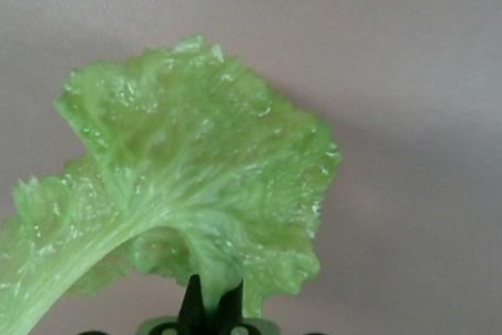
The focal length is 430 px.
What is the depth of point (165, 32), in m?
0.24
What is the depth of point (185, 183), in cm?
13.9
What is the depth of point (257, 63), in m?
0.24
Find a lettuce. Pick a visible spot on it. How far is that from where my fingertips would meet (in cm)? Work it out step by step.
Where the fingertips would meet: at (214, 317), depth ≈ 16.4 cm
Lettuce: at (202, 178), depth ≈ 14.0 cm
Ahead = object depth - fingertip depth = 14.0 - 16.4 = -2.4 cm
Right of the fingertips ≈ -0.3 cm
Down from the fingertips ≈ -5.5 cm
Distance = √(ahead² + right² + down²) = √((-2.4)² + (-0.3)² + (-5.5)²) = 6.0 cm
